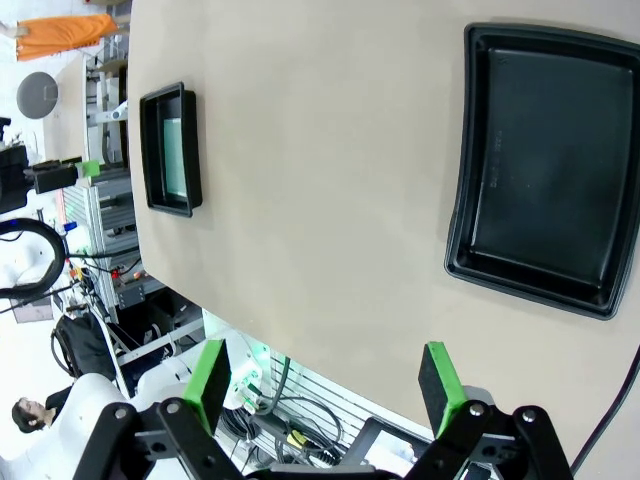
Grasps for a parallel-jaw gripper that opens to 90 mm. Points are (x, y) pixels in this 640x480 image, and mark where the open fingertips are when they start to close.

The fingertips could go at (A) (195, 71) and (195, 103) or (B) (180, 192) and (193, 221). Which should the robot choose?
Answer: B

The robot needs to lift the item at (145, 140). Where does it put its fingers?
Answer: [[165, 81], [165, 110]]

